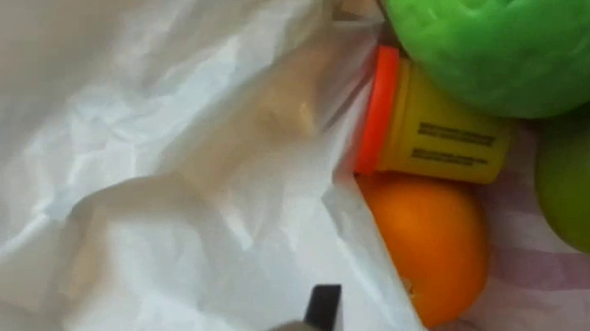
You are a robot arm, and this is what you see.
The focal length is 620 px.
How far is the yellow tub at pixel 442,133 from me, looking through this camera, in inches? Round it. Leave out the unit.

9

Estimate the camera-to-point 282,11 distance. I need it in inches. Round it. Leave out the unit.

8

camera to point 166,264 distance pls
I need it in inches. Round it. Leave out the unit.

9

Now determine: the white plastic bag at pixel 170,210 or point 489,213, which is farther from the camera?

point 489,213

